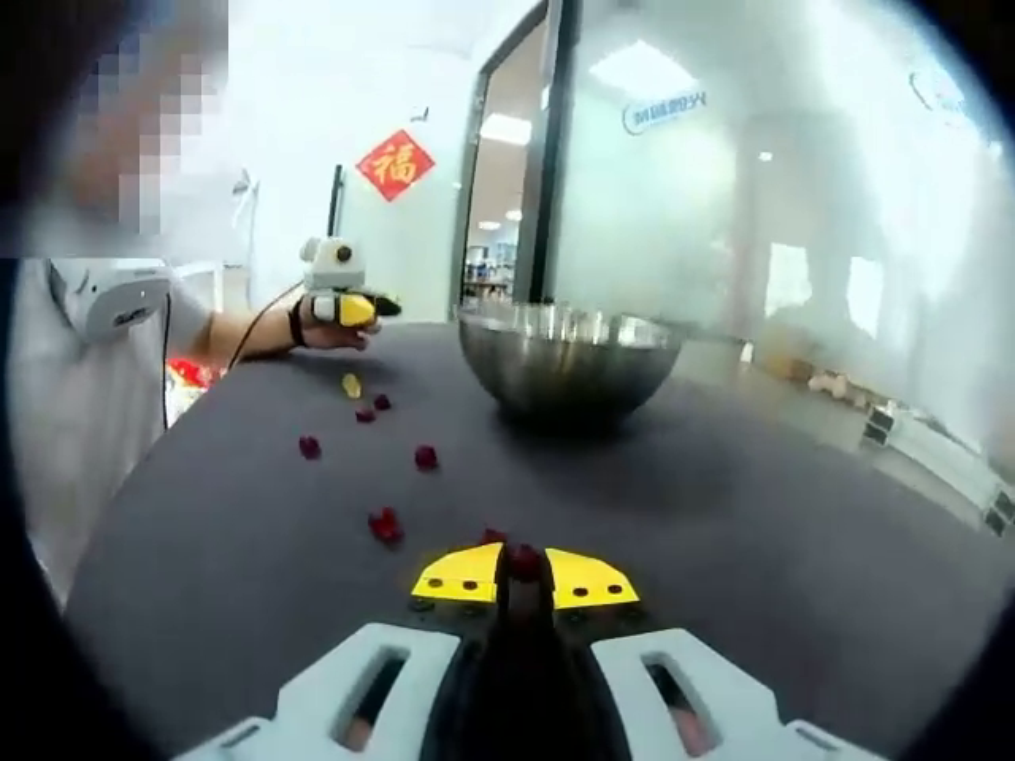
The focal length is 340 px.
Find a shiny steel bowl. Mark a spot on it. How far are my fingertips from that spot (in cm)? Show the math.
Where the fingertips would meet: at (552, 526), depth ~ 12.8 cm
Shiny steel bowl: at (574, 362), depth ~ 20.7 cm
Ahead = object depth - fingertip depth = 20.7 - 12.8 = 7.9 cm
Right of the fingertips ~ 2.0 cm
Down from the fingertips ~ -7.2 cm
Total distance = sqrt(ahead**2 + right**2 + down**2) = sqrt(7.9**2 + 2.0**2 + (-7.2)**2) = 10.9 cm
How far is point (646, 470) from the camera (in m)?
0.231
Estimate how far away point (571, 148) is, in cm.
76.0
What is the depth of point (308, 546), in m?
0.122
